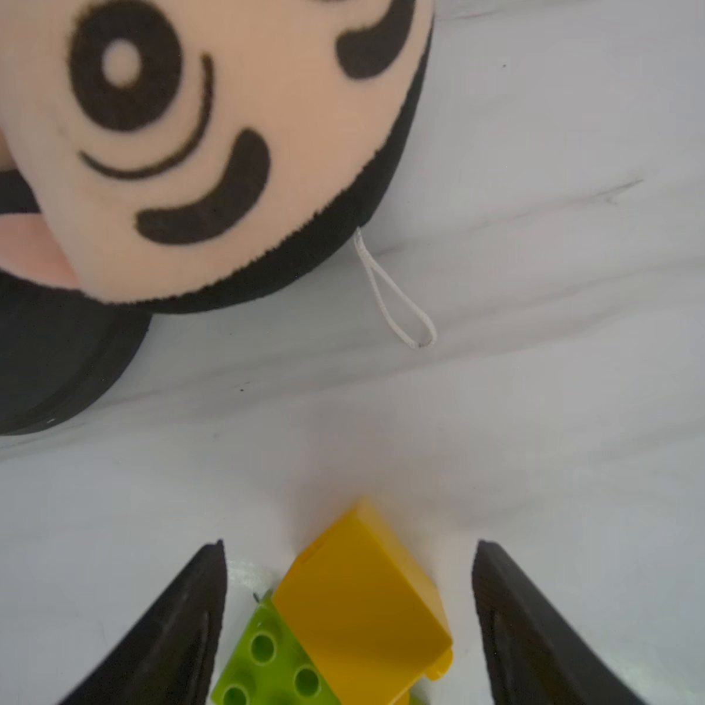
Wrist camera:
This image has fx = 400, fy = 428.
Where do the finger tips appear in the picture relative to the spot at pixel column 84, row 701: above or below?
above

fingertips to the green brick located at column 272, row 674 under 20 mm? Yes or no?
no

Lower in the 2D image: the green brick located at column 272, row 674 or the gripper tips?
the green brick located at column 272, row 674

